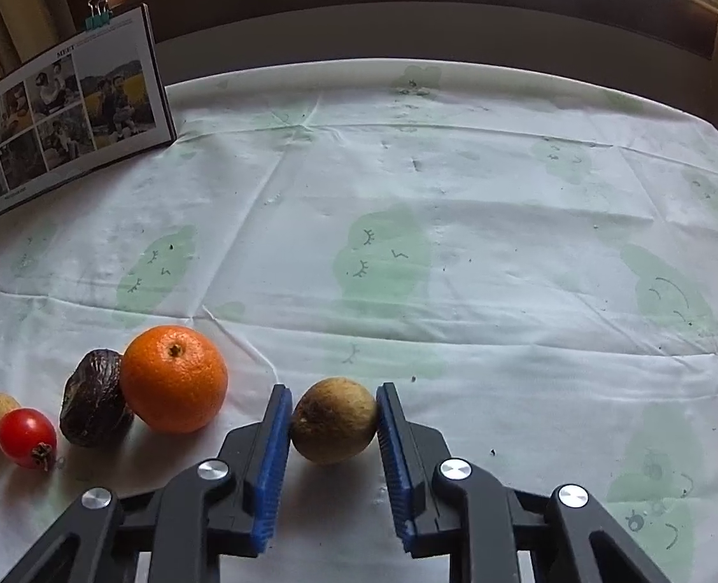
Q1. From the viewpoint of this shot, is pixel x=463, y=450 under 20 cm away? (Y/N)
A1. Y.

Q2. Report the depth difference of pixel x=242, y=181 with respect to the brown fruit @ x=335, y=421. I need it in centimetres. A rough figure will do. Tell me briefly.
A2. It's 14 cm deeper.

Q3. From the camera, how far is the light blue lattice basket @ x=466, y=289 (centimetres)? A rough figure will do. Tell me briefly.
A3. There isn't a light blue lattice basket in this view.

